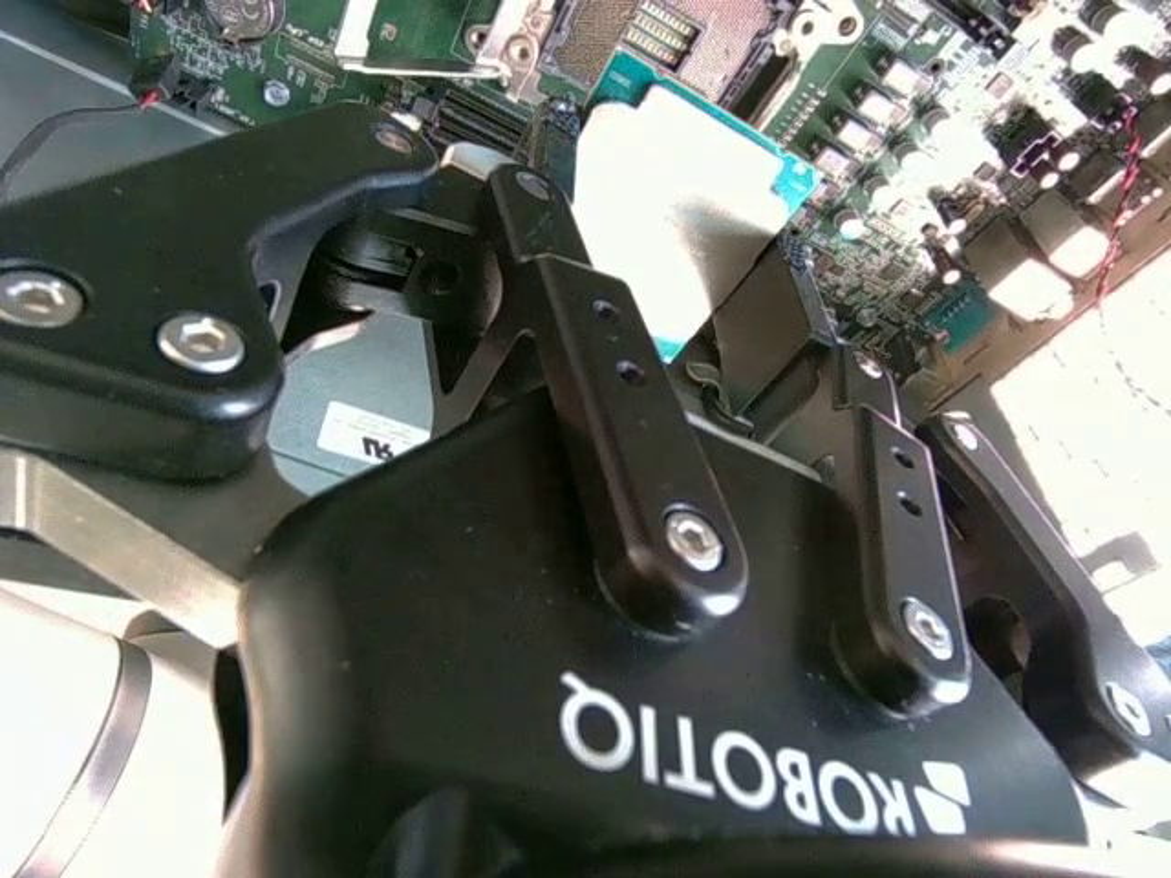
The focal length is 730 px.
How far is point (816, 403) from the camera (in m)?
0.135
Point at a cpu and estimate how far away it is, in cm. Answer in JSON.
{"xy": [687, 182], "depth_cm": 16.2}
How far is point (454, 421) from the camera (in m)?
0.120
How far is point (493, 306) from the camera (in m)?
0.123
